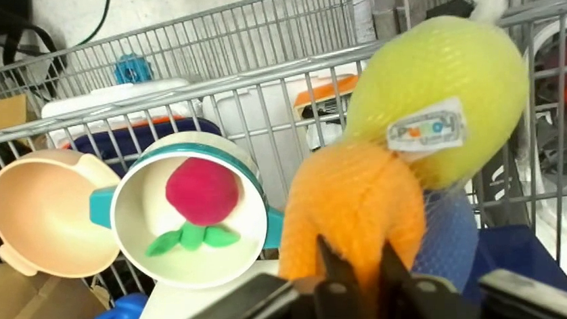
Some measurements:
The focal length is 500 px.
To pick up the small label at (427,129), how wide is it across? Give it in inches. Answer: 0.6 inches
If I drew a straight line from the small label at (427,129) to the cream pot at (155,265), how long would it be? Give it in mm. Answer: 312 millimeters
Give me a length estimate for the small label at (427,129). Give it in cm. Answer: 2.6 centimeters
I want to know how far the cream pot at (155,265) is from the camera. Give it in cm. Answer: 43.0 centimeters
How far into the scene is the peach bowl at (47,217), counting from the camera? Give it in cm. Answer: 47.6 centimeters
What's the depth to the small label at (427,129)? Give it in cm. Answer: 16.7 centimeters
